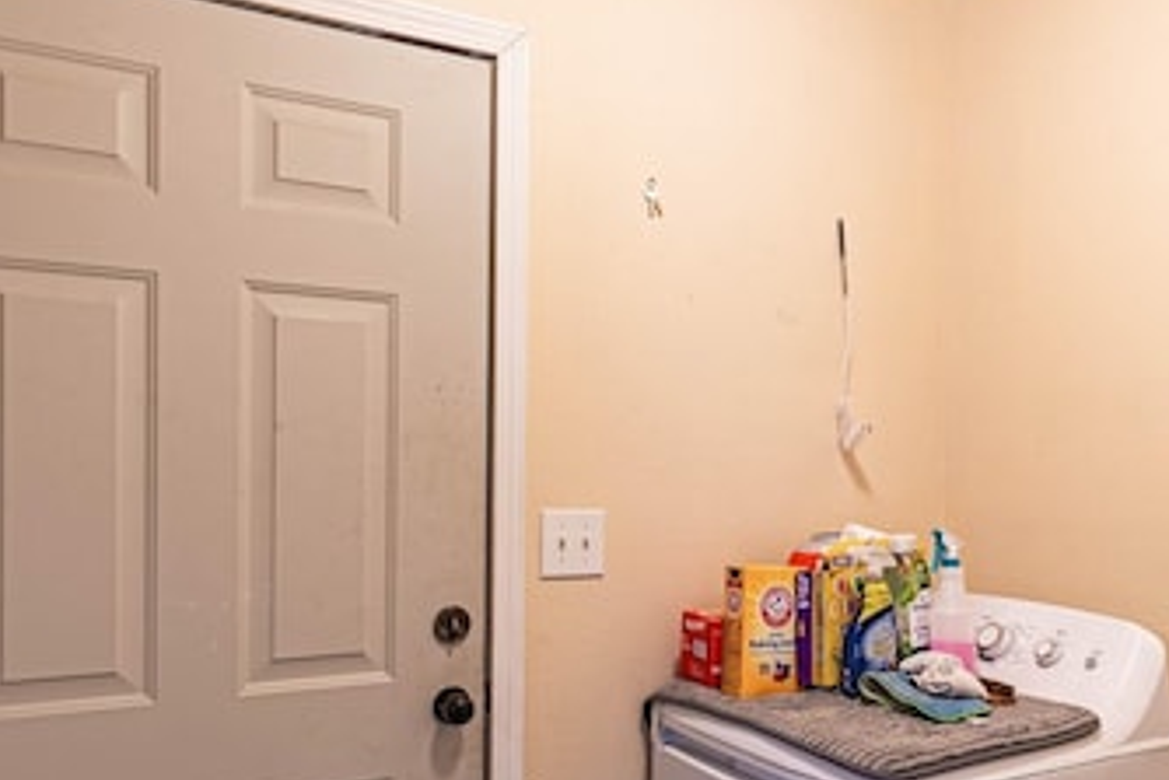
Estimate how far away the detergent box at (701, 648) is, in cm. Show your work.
Edges: (705, 609), (699, 685)
Physical size ≈ 13.8 cm
Size in pixels = √((705 - 699)² + (685 - 609)²) = 76 px
Focal length ≈ 1010 px
Depth = focal length · physical size / size in pixels = 1010 · 13.8 / 76 = 183.4 cm
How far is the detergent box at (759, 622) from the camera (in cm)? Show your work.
Edges: (758, 563), (758, 696)
Physical size ≈ 23.2 cm
Size in pixels = 696 - 563 = 133 px
Depth = focal length · physical size / size in pixels = 1010 · 23.2 / 133 = 176.2 cm
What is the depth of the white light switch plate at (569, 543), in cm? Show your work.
Edges: (572, 507), (572, 580)
Physical size ≈ 13.0 cm
Size in pixels = 580 - 507 = 73 px
Depth = focal length · physical size / size in pixels = 1010 · 13.0 / 73 = 179.9 cm
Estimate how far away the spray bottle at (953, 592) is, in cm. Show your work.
Edges: (948, 531), (958, 662)
Physical size ≈ 23.5 cm
Size in pixels = √((958 - 948)² + (662 - 531)²) = 131 px
Depth = focal length · physical size / size in pixels = 1010 · 23.5 / 131 = 181.2 cm
